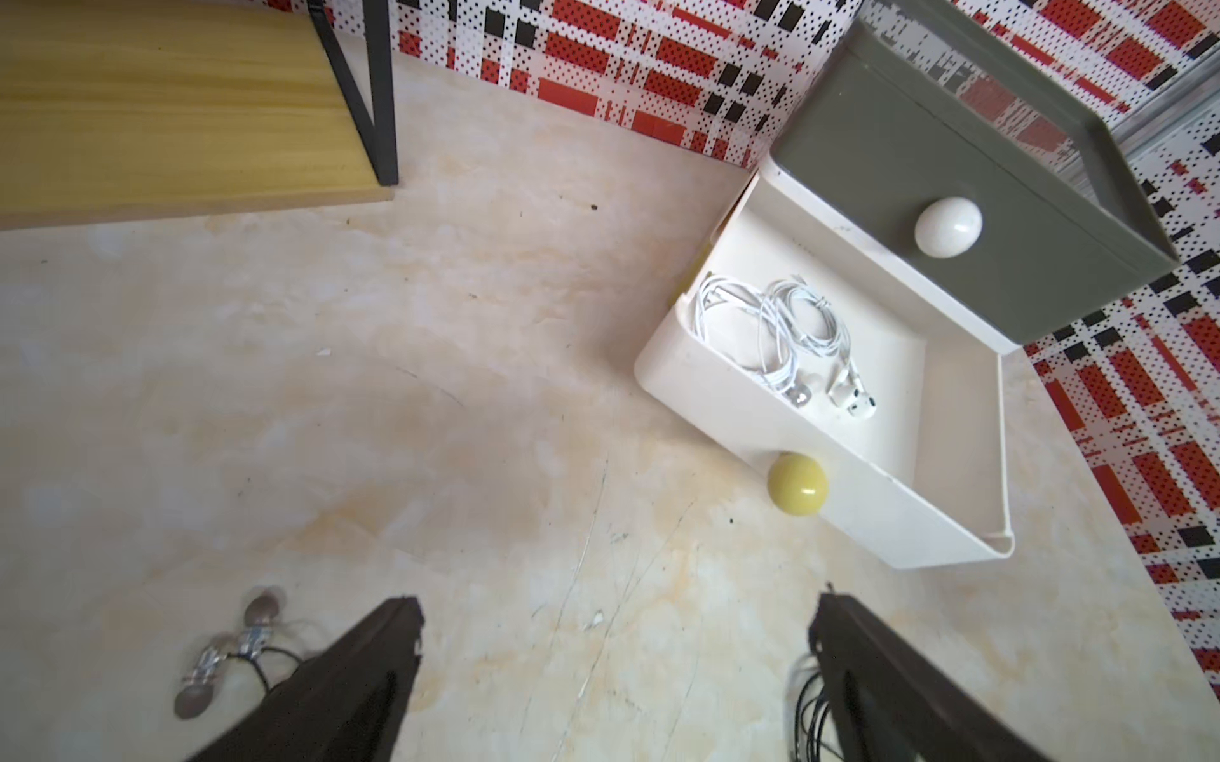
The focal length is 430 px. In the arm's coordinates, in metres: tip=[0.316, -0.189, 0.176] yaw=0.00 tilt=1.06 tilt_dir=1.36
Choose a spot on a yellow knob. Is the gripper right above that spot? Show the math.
Yellow knob: pixel (798, 485)
Going straight down, the gripper lands at: (505, 642)
Error right in the picture ≈ 0.116 m
Error up in the picture ≈ 0.060 m
Picture right, in the arm's axes = (cos(yaw), sin(yaw)) = (cos(0.00), sin(0.00)) = (1.000, 0.000)
Picture up, in the arm's axes = (-sin(yaw), cos(yaw)) = (0.000, 1.000)
Move = error right × picture right + error up × picture up = 0.116 × (1.000, 0.000) + 0.060 × (0.000, 1.000) = (0.116, 0.060) m
Target = tip + move = (0.316, -0.189) + (0.116, 0.060) = (0.432, -0.129) m
Length of the move = √(0.116² + 0.060²) = 0.131 m
Lined up (within 0.02 m)? 0.131 ≥ 0.02, so no
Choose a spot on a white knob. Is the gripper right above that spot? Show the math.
White knob: pixel (950, 220)
Going straight down, the gripper lands at: (505, 642)
Error right in the picture ≈ 0.175 m
Error up in the picture ≈ 0.172 m
Picture right, in the arm's axes = (cos(yaw), sin(yaw)) = (cos(0.00), sin(0.00)) = (1.000, 0.000)
Picture up, in the arm's axes = (-sin(yaw), cos(yaw)) = (0.000, 1.000)
Move = error right × picture right + error up × picture up = 0.175 × (1.000, 0.000) + 0.172 × (0.000, 1.000) = (0.175, 0.172) m
Target = tip + move = (0.316, -0.189) + (0.175, 0.172) = (0.491, -0.017) m
Length of the move = √(0.175² + 0.172²) = 0.245 m
Lined up (within 0.02 m)? 0.245 ≥ 0.02, so no
